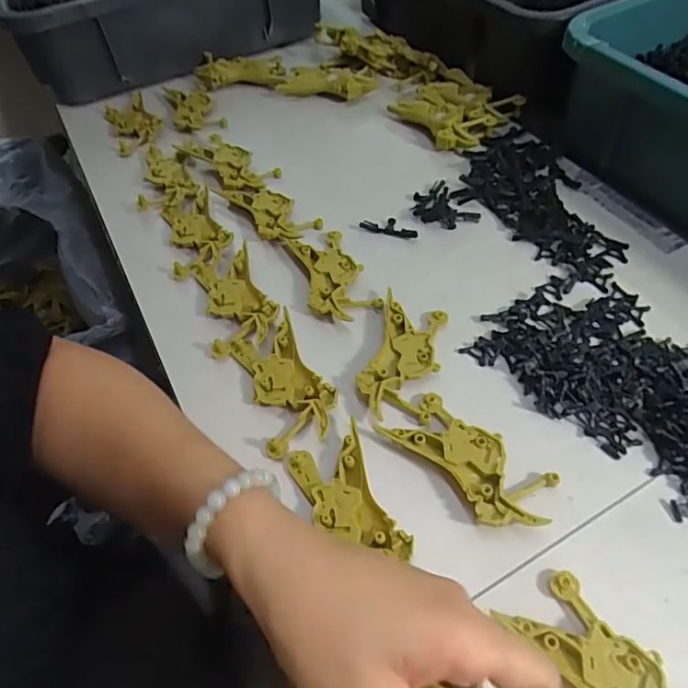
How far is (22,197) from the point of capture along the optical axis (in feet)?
2.343

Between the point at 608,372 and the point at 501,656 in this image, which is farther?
the point at 608,372

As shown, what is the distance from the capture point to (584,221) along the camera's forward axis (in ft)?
1.387

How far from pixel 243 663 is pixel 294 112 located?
1.779 feet

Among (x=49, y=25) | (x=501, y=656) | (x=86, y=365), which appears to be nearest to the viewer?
(x=501, y=656)

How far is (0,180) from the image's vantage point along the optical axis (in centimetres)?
73.5

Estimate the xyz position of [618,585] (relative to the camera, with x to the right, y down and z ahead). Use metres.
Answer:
(0.142, 0.125, 0.268)

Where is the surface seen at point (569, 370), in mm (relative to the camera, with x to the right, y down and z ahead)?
(146, 17, 337)

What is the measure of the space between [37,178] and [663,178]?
0.749 meters

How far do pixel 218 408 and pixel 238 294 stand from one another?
92 millimetres

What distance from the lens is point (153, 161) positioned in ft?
1.664

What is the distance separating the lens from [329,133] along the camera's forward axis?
0.581 metres

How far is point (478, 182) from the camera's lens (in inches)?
17.91

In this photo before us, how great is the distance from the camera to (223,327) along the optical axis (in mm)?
387

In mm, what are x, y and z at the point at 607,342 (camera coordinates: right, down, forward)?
(179, -1, 354)

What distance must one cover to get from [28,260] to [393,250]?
684 mm

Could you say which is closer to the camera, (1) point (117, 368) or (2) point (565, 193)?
(1) point (117, 368)

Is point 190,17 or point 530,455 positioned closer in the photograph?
point 530,455

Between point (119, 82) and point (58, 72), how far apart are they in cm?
6.5

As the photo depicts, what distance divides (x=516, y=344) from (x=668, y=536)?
0.459 ft

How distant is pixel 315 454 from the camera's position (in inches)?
12.66

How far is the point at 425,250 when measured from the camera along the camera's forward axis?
42.8 cm

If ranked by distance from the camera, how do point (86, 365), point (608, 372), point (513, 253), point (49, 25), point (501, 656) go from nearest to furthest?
point (501, 656), point (86, 365), point (608, 372), point (513, 253), point (49, 25)
